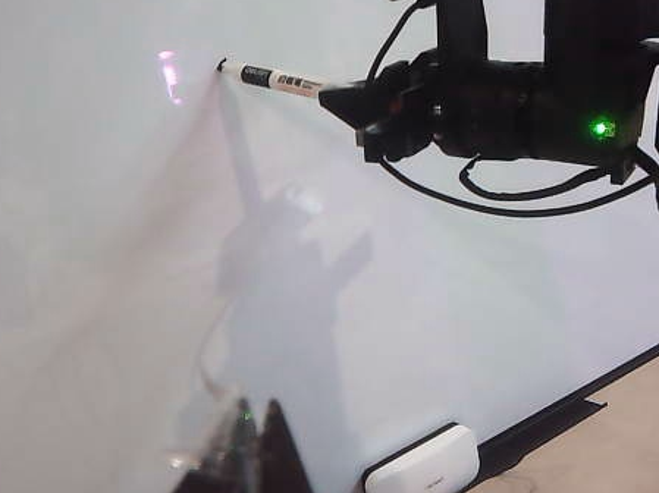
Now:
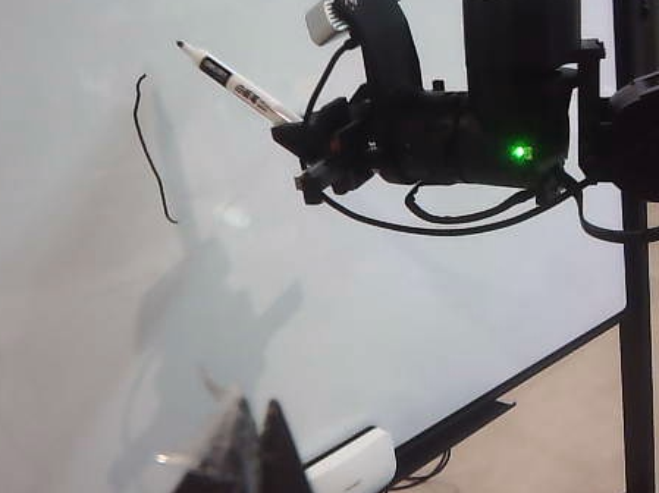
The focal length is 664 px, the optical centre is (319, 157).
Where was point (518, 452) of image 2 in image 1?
[602, 451]
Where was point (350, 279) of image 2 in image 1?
[429, 269]
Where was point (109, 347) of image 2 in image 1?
[185, 332]
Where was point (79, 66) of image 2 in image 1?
[155, 48]
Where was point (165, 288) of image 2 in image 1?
[240, 274]
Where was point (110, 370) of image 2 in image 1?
[186, 356]
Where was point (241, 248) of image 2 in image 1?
[316, 235]
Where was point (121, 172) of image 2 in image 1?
[196, 156]
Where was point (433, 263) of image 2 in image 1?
[518, 254]
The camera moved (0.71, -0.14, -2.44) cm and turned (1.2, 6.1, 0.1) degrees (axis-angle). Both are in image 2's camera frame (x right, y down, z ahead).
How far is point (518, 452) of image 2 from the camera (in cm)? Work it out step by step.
In image 1: (602, 451)
Lens distortion: small
Corrected for the turn = (602, 451) rotated by (-1.2, -6.1, -0.1) degrees = (524, 456)
Shift in x = 524 - 518 = 6 px, too small to triangulate
Estimated depth ≈ 167.1 cm
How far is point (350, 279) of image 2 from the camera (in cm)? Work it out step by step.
In image 1: (429, 269)
Lens distortion: small
Corrected for the turn = (429, 269) rotated by (-1.2, -6.1, -0.1) degrees = (358, 282)
Shift in x = 358 - 350 = 8 px, too small to triangulate
Estimated depth ≈ 69.9 cm
